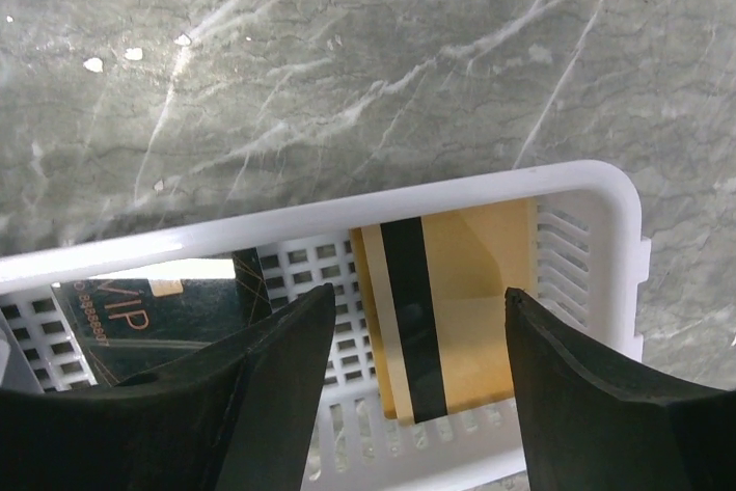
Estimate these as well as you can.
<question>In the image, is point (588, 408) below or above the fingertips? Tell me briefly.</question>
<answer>Point (588, 408) appears below the fingertips in the image.</answer>
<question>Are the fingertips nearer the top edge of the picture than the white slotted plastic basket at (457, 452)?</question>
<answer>Yes.</answer>
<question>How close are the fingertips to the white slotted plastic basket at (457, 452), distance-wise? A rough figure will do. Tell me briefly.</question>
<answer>It measures 0.06 m.</answer>
